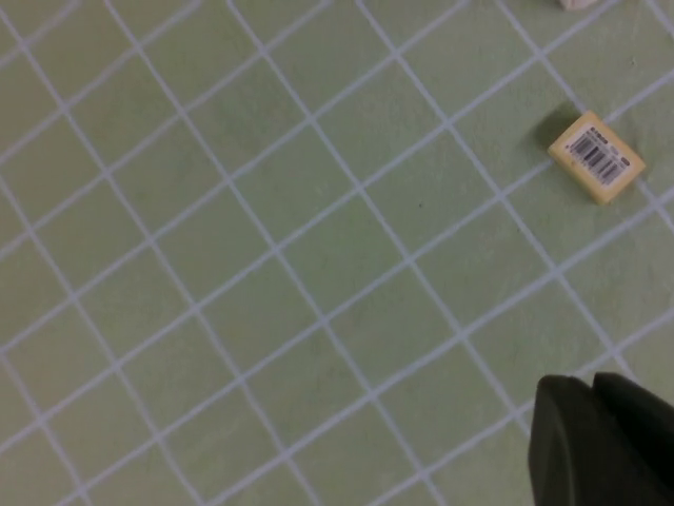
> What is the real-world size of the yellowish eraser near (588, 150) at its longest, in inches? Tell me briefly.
At full length, the yellowish eraser near (588, 150) measures close to 1.4 inches.
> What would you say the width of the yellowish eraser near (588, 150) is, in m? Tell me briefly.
The yellowish eraser near (588, 150) is roughly 0.025 meters across.
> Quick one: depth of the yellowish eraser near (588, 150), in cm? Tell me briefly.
The depth of the yellowish eraser near (588, 150) is 28.7 centimeters.
